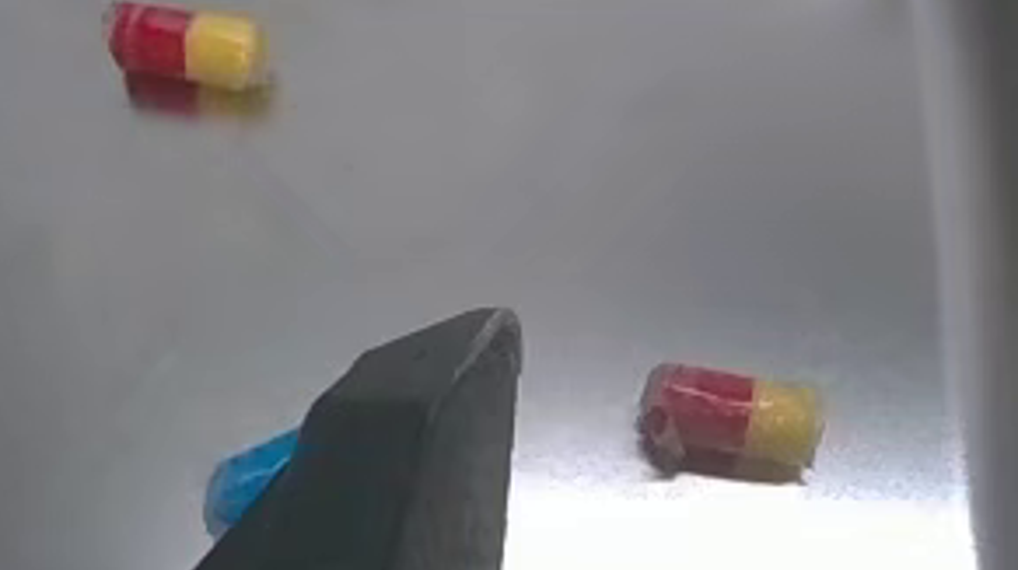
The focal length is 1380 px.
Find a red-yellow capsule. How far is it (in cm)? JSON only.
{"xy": [732, 421], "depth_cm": 13.6}
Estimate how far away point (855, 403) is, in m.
0.145
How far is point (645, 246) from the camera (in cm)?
15.4
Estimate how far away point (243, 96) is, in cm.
16.0
